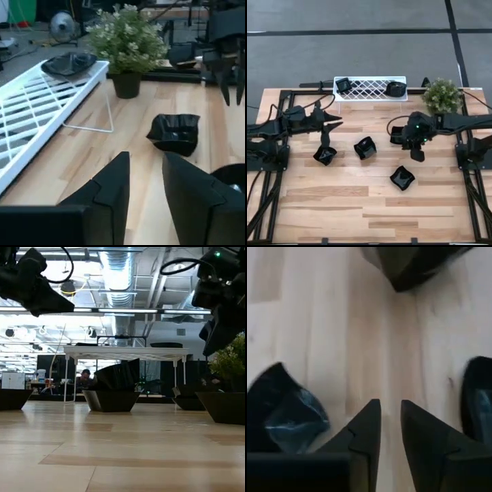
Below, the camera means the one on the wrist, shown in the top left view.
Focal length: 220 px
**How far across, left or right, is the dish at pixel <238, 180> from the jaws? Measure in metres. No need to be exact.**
right 0.12

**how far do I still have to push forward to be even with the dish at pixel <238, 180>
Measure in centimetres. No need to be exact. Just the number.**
13

